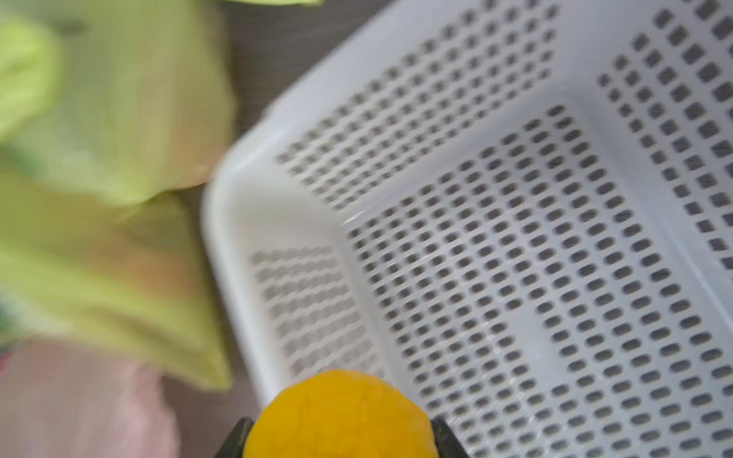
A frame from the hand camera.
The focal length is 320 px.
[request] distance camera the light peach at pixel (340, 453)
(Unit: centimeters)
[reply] Somewhere near 6.6 cm.
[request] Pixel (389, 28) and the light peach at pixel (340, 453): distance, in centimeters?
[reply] Looks like 14.9 cm.
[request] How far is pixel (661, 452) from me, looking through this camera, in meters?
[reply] Looks like 0.187 m.
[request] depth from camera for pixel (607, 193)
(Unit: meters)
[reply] Around 0.208 m.
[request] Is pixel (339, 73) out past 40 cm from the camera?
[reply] No
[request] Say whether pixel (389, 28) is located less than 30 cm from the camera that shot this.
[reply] Yes
